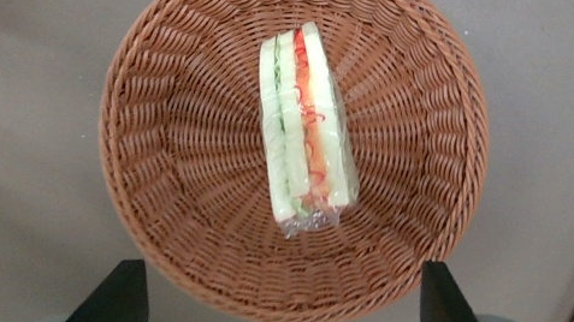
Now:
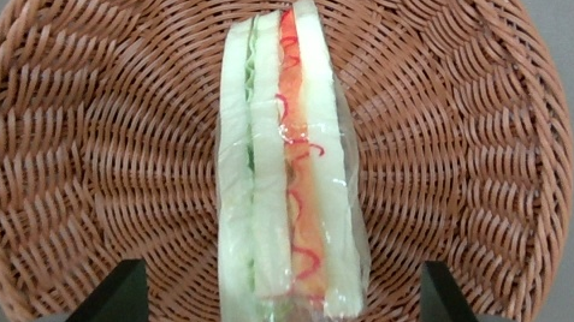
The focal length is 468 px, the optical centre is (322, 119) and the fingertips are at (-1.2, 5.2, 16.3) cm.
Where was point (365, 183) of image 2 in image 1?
[357, 140]
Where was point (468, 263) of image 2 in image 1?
[430, 191]
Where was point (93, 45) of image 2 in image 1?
[172, 59]
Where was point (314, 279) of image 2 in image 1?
[322, 186]
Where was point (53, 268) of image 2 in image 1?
[156, 208]
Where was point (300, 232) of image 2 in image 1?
[313, 163]
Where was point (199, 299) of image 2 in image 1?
[250, 227]
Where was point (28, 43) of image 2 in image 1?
[136, 63]
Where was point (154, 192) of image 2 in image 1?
[216, 156]
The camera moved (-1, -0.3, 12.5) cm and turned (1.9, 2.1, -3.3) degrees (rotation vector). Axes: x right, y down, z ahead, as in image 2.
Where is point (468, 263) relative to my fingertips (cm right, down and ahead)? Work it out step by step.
In image 1: (430, 191)
Lens distortion: small
Without the rotation = (430, 191) rotated by (-1.9, -2.1, 3.3) degrees = (408, 212)
Disparity in x = 408 − 468 = -60 px
Pixels from centre = 408 − 322 = 86 px
Depth = (focal length × move right − pixels from centre × move ahead) ÷ disparity = (468 × (-1) − 86 × 12.5) ÷ (-60) = (-468 − 1075) ÷ (-60) = -1543 ÷ (-60) = 25.7 cm
Right of the camera = (x − centre x) × depth ÷ focal length = (468 − 322) × 25.7 ÷ 468 = 8.0 cm
Down from the camera = (y − centre y) × depth ÷ focal length = (263 − 119) × 25.7 ÷ 468 = 7.9 cm
Offset = (right, down, depth) − fingertips = (8.0, 7.9, 25.7) − (-1.2, 5.2, 16.3) = (9.2, 2.7, 9.4) cm
Would closing now pinch that exact spot? no
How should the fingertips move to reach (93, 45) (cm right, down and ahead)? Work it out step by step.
In image 1: (172, 59)
Lens distortion: small
Without the rotation = (172, 59) rotated by (-1.9, -2.1, 3.3) degrees = (157, 65)
Disparity in x = 157 − 93 = 64 px
Pixels from centre = 157 − 322 = -165 px
Depth = (focal length × move right − pixels from centre × move ahead) ÷ disparity = (468 × (-1) − (-165) × 12.5) ÷ 64 = (-468 − (-2062.5)) ÷ 64 = 1594.5 ÷ 64 = 24.9 cm
Right of the camera = (x − centre x) × depth ÷ focal length = (93 − 322) × 24.9 ÷ 468 = -12.2 cm
Down from the camera = (y − centre y) × depth ÷ focal length = (45 − 119) × 24.9 ÷ 468 = -3.9 cm
Offset = (right, down, depth) − fingertips = (-12.2, -3.9, 24.9) − (-1.2, 5.2, 16.3) = (-11.0, -9.1, 8.6) cm
Would closing now pinch that exact spot? no
